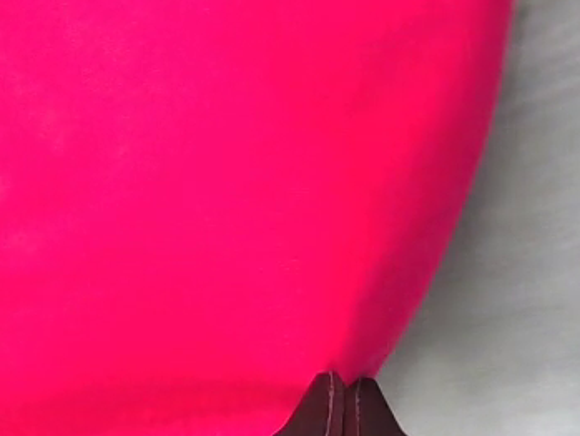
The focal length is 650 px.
Question: left or right of the gripper, the red cloth near (150, 160)? Tell me briefly.
Answer: Left.

Question: How far ahead of the fingertips is the red cloth near (150, 160), measured along the gripper's pointing direction? Tell me briefly.
Answer: 5.0 cm forward.

